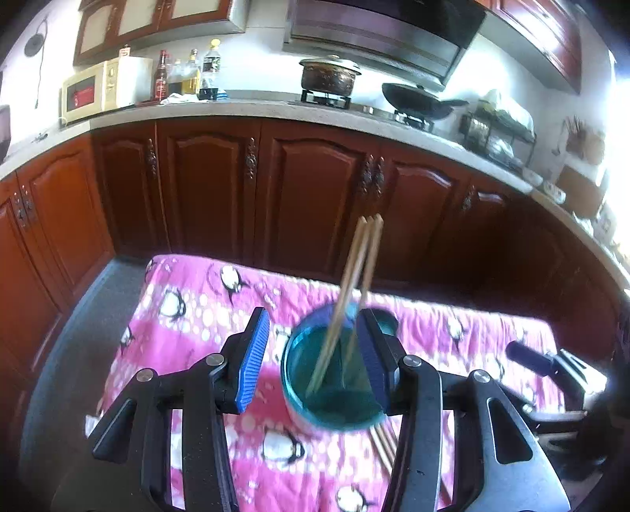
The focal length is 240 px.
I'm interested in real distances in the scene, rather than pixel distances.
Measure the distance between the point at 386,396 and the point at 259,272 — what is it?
12.97 inches

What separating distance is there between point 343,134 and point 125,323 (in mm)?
1138

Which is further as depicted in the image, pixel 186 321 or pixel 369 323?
pixel 186 321

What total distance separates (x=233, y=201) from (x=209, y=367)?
85.6 centimetres

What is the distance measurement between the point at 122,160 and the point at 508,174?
1.587 meters

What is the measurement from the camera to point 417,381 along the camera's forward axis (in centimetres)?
6.5

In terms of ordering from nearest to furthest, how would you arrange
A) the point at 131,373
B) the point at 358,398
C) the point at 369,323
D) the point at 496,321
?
the point at 369,323 → the point at 358,398 → the point at 131,373 → the point at 496,321

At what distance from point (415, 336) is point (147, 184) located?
101.6 centimetres

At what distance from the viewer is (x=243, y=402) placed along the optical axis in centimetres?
6.9

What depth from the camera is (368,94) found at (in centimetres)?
104.9

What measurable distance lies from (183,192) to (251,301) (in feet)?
2.277

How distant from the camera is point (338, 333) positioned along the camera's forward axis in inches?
9.38

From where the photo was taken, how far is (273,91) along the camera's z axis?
1.043 m

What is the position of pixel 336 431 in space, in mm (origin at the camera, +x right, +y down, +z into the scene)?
(20, 142, 161)

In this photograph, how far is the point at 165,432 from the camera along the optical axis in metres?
0.052

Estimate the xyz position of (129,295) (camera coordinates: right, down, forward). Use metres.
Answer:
(-0.866, 0.178, 0.907)

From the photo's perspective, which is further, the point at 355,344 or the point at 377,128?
the point at 377,128

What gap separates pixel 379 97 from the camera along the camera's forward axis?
3.467ft

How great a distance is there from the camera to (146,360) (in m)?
0.258

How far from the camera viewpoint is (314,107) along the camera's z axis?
0.670 metres

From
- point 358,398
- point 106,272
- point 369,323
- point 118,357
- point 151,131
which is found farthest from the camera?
point 106,272

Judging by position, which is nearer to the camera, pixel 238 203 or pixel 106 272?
pixel 238 203

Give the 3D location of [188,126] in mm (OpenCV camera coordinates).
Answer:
(-419, -449, 663)
